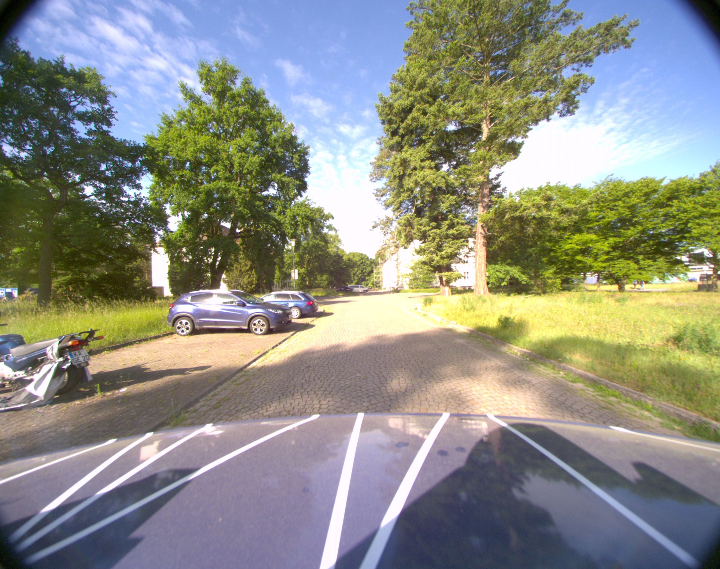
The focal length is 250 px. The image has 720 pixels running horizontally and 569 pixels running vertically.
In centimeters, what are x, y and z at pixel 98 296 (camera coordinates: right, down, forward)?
(-2543, 92, 2446)

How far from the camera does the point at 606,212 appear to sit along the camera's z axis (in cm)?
2229

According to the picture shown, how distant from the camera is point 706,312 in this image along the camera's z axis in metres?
9.68

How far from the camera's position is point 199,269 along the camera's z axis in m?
24.7

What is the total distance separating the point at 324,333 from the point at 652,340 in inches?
338

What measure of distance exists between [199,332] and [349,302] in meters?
17.1

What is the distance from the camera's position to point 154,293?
27334 mm

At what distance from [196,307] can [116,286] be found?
24.3 metres

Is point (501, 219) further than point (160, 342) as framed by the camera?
Yes

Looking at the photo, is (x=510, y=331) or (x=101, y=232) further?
(x=101, y=232)

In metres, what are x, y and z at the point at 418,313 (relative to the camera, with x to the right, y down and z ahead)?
(3.49, 1.59, 15.38)

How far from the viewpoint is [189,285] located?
26584mm

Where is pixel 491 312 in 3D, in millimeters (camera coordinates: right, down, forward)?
(5484, 1050, 10665)

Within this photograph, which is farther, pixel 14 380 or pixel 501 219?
pixel 501 219

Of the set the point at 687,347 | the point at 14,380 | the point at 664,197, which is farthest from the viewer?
the point at 664,197

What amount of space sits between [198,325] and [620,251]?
3572cm

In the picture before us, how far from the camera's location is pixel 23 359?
3.59 metres

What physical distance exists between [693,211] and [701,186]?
194 centimetres

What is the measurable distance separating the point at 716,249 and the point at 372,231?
24.5 metres

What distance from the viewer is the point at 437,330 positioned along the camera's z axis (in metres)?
9.45

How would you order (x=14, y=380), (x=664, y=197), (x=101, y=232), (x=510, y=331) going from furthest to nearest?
(x=664, y=197) > (x=101, y=232) > (x=510, y=331) > (x=14, y=380)

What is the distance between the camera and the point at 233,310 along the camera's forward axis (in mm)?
8701

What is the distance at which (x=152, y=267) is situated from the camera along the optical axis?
2195 inches
